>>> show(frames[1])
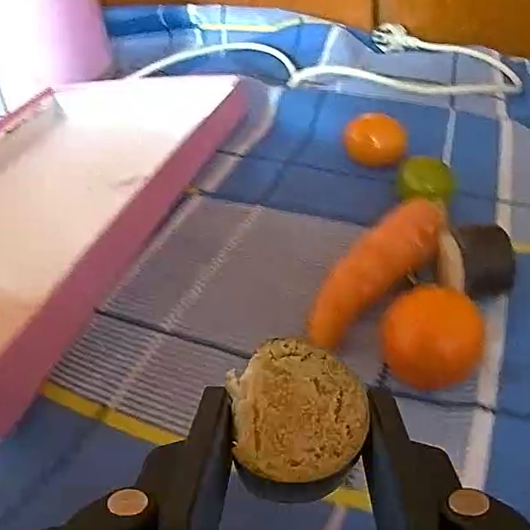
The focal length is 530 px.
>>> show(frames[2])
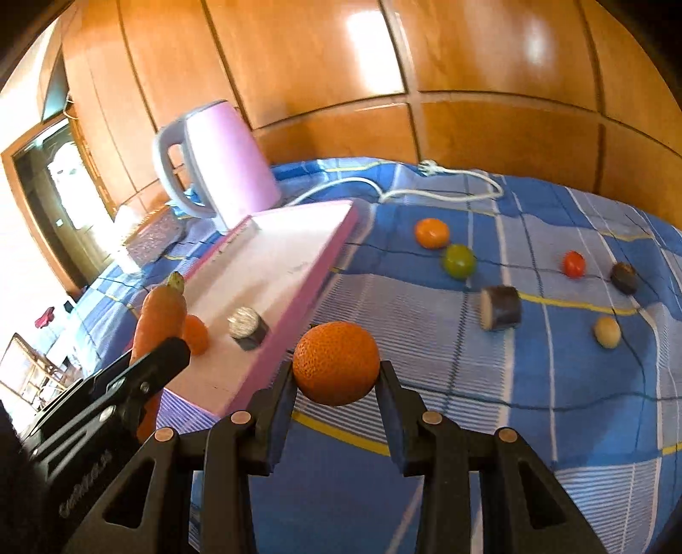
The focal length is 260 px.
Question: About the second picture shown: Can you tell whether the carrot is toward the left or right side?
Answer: Left.

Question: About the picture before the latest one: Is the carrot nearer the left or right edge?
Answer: Right.

